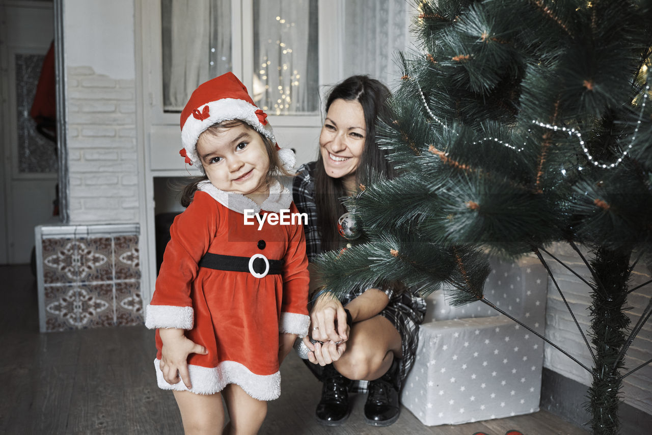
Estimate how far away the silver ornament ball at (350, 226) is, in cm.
115.2
